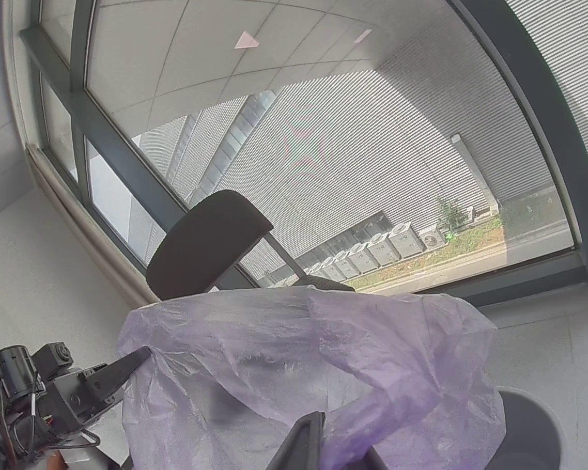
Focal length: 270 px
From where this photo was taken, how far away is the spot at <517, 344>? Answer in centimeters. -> 50.4 cm
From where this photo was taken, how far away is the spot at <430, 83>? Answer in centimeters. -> 54.6 cm
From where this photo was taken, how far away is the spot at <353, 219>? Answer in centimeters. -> 89.7 cm
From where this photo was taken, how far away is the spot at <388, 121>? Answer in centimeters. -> 65.5 cm
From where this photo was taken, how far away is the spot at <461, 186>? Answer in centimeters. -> 63.0 cm
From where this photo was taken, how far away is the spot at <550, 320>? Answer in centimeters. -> 47.3 cm
